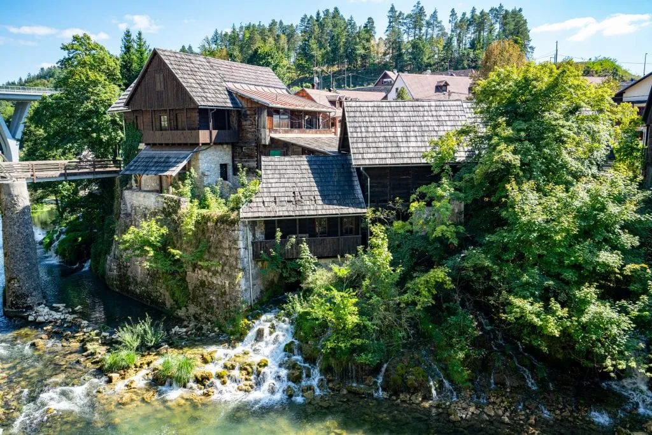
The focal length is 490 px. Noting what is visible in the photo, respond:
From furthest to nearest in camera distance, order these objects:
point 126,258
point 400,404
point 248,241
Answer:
1. point 126,258
2. point 248,241
3. point 400,404

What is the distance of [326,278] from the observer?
1916 cm

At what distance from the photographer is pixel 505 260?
16875mm

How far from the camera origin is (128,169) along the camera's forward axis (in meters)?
27.3

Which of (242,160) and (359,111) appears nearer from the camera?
(359,111)

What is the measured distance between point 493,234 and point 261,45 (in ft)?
222

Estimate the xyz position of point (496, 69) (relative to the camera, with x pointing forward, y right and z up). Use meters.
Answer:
(20.00, 6.94, 6.04)

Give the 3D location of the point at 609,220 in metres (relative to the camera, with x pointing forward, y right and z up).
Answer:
(15.59, 8.99, -0.08)

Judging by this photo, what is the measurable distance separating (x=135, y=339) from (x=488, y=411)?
13.5m

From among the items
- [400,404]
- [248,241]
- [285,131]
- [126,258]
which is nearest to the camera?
[400,404]

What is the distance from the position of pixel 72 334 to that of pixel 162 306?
13.8 feet

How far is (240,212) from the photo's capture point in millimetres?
20188

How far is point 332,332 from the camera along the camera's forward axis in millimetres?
17625

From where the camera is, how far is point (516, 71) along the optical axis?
20.2 meters

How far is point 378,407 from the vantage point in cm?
1589

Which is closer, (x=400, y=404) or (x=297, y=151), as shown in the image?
(x=400, y=404)

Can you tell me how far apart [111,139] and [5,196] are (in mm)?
9113

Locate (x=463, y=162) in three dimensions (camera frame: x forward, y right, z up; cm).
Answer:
(2112, 590, 236)

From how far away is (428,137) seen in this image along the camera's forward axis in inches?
890

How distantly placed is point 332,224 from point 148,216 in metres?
10.2

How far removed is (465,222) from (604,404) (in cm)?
854

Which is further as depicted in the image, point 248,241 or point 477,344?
point 248,241

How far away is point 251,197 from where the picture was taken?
20.7m
